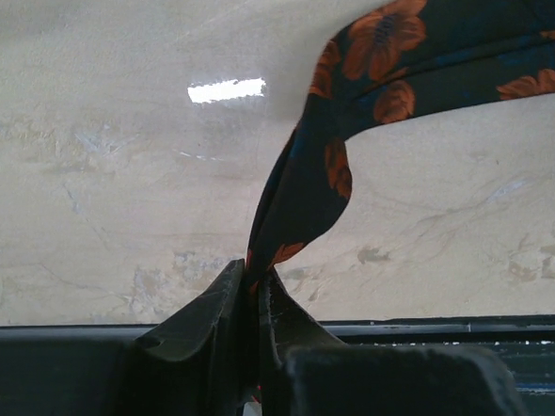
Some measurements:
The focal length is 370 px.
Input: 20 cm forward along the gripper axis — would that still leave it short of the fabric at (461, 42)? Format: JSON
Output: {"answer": false}
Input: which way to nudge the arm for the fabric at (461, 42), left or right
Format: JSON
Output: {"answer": "right"}
